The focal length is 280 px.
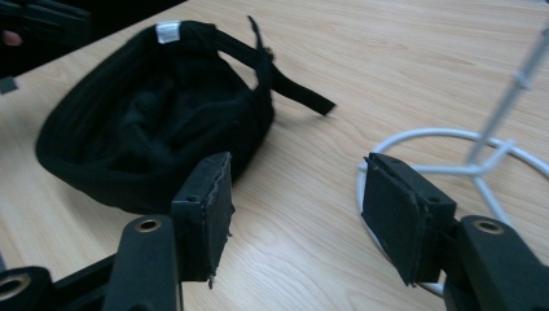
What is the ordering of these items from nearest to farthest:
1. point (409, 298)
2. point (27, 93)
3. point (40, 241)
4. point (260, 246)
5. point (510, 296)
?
point (510, 296), point (409, 298), point (260, 246), point (40, 241), point (27, 93)

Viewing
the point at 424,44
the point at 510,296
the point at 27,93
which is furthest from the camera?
the point at 27,93

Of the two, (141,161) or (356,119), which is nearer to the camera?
(141,161)

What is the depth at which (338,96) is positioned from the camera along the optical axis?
0.281 metres

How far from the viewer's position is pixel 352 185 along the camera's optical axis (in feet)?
0.681

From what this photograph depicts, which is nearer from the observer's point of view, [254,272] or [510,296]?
[510,296]

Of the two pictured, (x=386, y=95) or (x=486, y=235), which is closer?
(x=486, y=235)

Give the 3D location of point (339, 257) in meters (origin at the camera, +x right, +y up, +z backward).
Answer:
(0.041, -0.063, -0.174)

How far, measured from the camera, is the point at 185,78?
0.956ft

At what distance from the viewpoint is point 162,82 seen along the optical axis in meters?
0.289

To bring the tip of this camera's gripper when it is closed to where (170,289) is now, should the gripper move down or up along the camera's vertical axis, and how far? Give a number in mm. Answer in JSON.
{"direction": "down", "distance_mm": 17}

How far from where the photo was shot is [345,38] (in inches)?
14.25

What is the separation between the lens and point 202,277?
0.241 feet

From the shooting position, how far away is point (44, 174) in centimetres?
25.3

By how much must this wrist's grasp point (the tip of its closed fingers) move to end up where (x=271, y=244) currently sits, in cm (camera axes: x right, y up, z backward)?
(-1.1, -5.2, -7.2)

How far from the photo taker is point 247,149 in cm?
21.2

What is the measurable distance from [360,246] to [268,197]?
72mm

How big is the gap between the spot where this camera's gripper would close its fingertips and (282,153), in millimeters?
126

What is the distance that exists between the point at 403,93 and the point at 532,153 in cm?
11.0

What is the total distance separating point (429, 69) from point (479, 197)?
16.1cm

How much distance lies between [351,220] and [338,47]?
239 millimetres

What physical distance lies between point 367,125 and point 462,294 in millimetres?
199

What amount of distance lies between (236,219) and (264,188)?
0.106 ft

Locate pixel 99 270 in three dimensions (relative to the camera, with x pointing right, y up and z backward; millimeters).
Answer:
(-39, -26, -62)

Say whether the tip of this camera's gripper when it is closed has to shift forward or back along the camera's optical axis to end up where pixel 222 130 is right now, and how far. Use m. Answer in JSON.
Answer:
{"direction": "forward", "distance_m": 0.072}

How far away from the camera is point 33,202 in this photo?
0.230m

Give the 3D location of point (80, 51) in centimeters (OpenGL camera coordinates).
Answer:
(-30.0, 16.1, -43.3)
